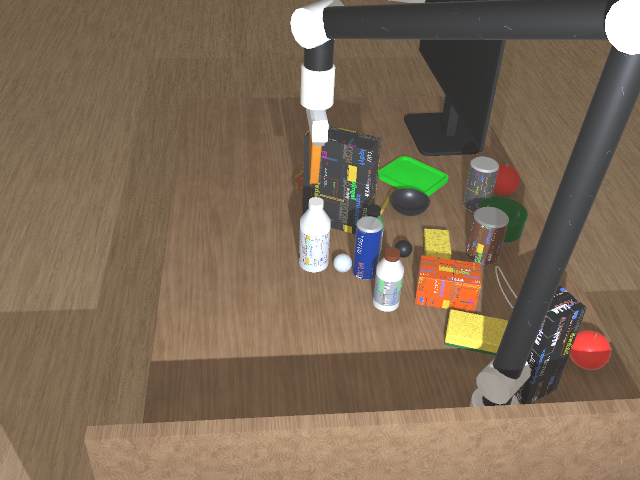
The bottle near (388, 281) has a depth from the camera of 1.38 metres.
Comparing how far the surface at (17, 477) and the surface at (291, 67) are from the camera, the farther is the surface at (291, 67).
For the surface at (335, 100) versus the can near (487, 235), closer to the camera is the can near (487, 235).
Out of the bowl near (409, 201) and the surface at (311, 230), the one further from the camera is the bowl near (409, 201).
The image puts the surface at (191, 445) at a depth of 0.86 metres.
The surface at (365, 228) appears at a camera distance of 1.42 metres.
